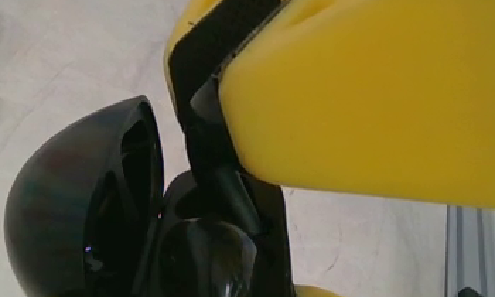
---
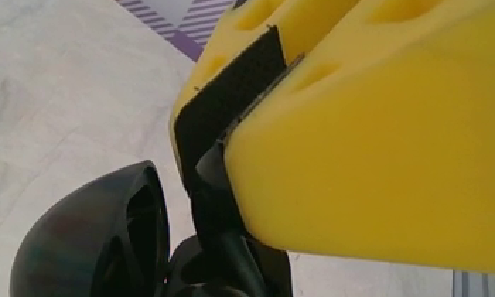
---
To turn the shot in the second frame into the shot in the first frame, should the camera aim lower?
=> Yes
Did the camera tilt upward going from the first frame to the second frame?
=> Yes
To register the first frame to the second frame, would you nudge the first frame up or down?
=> Down
